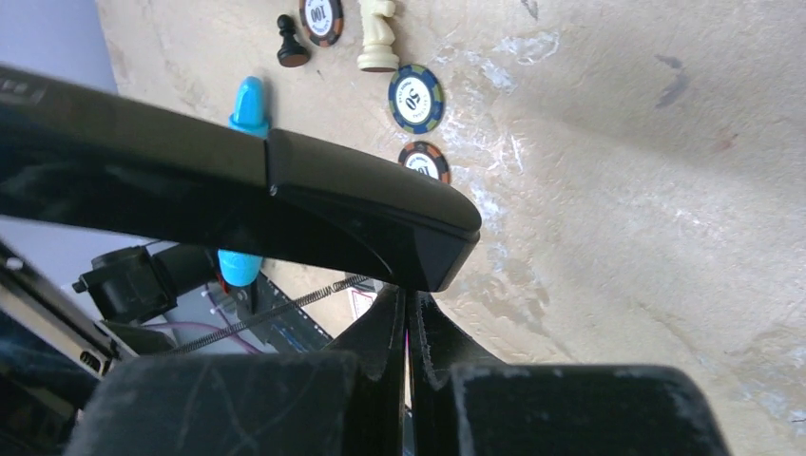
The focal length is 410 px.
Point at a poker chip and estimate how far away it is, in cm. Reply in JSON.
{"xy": [415, 89], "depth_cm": 23.9}
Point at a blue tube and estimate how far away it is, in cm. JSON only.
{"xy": [239, 265], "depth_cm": 43.3}
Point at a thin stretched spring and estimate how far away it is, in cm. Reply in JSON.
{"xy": [261, 317], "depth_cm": 50.6}
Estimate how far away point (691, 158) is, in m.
0.17
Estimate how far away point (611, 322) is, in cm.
21.9
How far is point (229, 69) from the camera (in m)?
0.36
